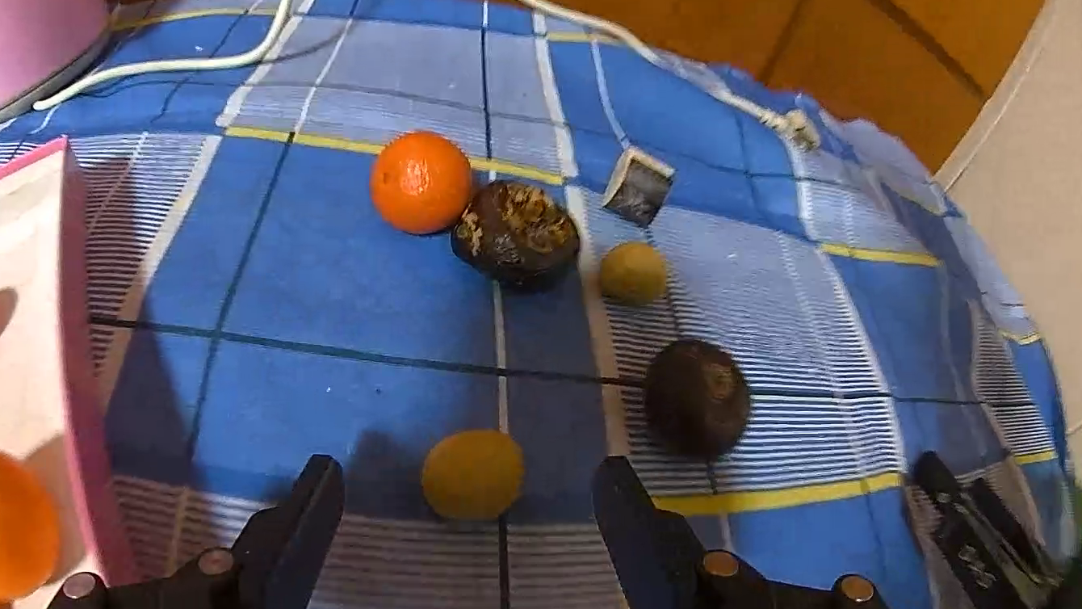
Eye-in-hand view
| the small yellow fruit at (474, 470) observed depth | 12 cm |
| the small yellow fruit at (474, 470) span across | 3 cm |
